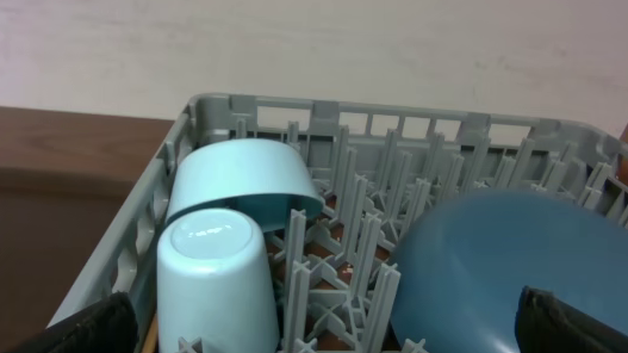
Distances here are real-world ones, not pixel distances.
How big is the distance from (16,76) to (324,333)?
1.946 feet

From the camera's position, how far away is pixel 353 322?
0.281 meters

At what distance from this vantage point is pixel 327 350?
26.8 cm

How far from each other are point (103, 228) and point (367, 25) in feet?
1.393

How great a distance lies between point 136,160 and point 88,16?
0.223m

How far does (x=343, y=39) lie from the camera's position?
1.834ft

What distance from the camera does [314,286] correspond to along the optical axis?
31.3 centimetres

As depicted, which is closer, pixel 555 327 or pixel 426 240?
pixel 555 327

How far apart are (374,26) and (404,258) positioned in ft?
1.318

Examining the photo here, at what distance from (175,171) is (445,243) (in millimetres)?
220

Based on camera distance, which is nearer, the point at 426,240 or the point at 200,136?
the point at 426,240

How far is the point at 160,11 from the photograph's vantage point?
535mm

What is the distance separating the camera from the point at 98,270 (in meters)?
0.193

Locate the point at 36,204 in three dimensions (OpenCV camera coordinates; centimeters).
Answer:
(-27.8, 2.8, 38.6)

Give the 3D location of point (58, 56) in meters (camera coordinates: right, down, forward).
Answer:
(-0.367, -0.173, 0.558)

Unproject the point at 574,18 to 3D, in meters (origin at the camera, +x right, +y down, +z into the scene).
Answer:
(0.377, -0.228, 0.555)

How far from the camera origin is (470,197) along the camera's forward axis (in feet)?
0.922

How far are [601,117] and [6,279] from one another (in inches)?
31.66

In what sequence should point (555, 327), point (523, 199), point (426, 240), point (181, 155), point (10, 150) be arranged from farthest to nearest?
point (10, 150)
point (181, 155)
point (523, 199)
point (426, 240)
point (555, 327)

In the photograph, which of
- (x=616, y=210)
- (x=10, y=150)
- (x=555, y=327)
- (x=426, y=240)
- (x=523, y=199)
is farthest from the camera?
(x=10, y=150)

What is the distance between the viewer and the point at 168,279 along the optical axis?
0.195m

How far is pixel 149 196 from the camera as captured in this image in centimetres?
26.4

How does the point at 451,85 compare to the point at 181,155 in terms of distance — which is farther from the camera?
the point at 451,85
